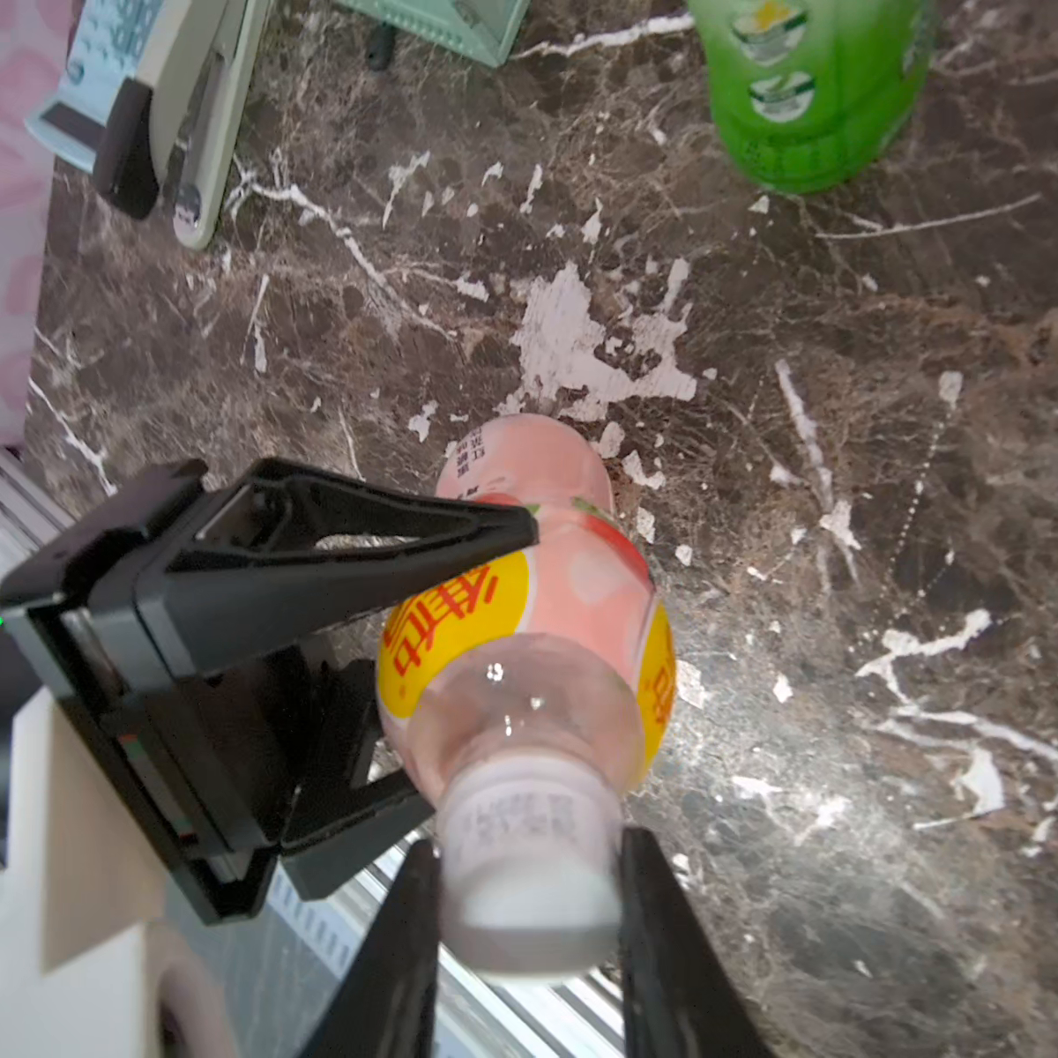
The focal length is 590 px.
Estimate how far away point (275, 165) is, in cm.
35.9
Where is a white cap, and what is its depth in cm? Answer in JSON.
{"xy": [529, 813], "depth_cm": 8.6}
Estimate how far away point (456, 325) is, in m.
0.307
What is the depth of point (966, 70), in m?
0.202
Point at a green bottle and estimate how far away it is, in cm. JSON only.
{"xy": [817, 68], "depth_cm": 16.2}
